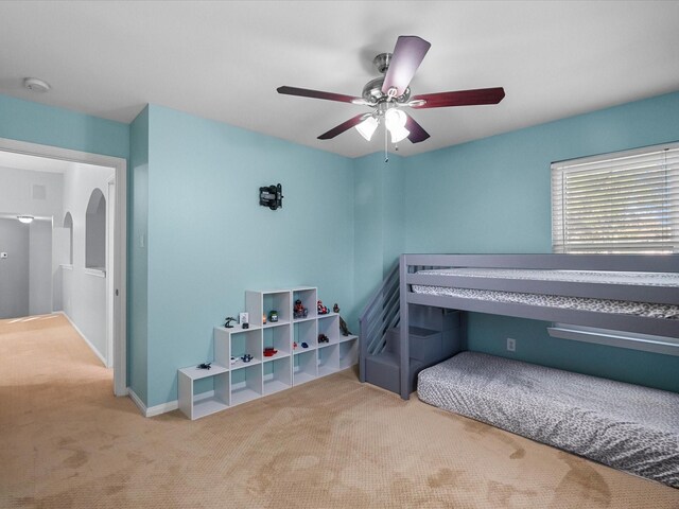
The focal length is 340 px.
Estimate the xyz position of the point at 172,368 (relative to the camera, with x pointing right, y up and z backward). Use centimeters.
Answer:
(-137, -94, -283)

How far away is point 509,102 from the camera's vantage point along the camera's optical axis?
265 cm

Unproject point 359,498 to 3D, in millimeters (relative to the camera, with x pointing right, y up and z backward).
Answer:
(101, -1260, -1773)

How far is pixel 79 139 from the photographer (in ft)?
9.23

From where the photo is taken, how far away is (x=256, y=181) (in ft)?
11.0

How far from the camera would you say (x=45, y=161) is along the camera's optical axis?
5492 mm

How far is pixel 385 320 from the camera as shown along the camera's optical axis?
3.76 m

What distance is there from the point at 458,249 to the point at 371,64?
223 cm

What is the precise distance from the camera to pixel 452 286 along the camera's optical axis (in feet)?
8.59

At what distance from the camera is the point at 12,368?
3742 mm

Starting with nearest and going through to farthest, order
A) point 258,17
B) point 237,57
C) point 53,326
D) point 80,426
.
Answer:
point 258,17, point 237,57, point 80,426, point 53,326

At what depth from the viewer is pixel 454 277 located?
259 centimetres

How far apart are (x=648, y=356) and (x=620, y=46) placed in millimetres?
2170

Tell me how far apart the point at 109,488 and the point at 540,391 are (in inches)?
108

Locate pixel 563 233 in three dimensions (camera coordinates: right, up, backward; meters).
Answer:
(1.97, 0.18, -3.02)

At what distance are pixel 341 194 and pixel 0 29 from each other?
298 centimetres

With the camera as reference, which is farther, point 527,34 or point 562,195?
point 562,195

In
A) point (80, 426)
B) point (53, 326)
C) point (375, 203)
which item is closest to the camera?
point (80, 426)

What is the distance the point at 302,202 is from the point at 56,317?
20.0ft

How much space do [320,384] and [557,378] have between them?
203cm

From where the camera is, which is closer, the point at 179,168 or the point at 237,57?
the point at 237,57

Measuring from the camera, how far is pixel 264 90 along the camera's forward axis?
8.11 feet

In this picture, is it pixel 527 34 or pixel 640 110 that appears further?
pixel 640 110
